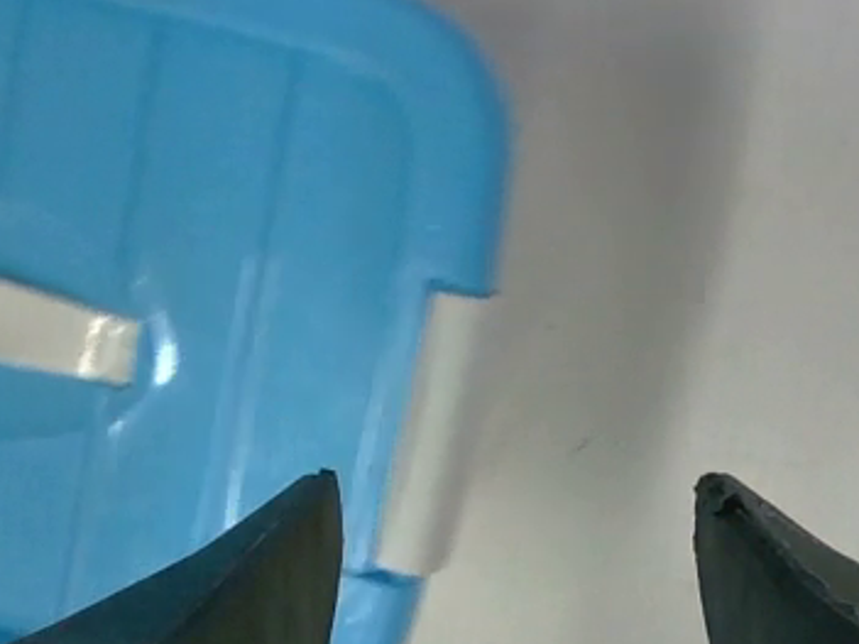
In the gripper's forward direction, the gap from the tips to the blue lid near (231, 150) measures 0.138 metres.
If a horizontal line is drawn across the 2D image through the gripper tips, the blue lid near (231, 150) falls above it.
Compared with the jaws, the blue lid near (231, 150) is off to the left.
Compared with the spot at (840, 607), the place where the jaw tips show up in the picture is higher.
